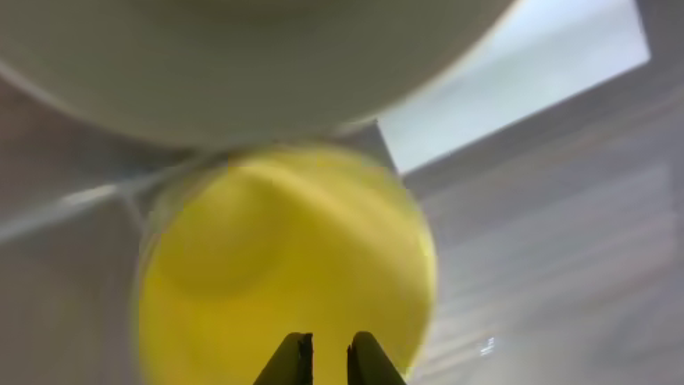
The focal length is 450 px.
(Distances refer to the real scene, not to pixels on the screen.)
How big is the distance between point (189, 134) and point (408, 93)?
56 mm

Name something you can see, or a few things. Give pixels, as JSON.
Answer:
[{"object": "yellow cup", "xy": [275, 271]}]

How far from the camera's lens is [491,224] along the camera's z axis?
8.77 inches

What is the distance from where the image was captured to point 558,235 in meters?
0.228

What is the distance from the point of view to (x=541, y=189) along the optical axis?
0.725 feet

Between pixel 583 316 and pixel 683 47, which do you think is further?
pixel 583 316

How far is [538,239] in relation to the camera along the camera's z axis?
227mm

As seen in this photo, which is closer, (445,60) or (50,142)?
(445,60)

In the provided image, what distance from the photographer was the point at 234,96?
0.131 m

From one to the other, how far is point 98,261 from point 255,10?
0.458 ft

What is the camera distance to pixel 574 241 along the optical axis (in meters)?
0.229

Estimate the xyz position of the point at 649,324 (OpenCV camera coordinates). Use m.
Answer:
(0.163, 0.070, 0.244)

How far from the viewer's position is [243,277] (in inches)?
7.54

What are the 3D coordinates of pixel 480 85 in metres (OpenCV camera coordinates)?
(0.061, -0.048, 0.204)

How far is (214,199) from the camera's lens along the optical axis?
18.9 cm

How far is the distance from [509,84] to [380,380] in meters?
0.167

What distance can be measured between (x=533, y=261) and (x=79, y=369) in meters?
0.237

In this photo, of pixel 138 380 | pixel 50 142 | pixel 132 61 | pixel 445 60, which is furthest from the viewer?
pixel 138 380
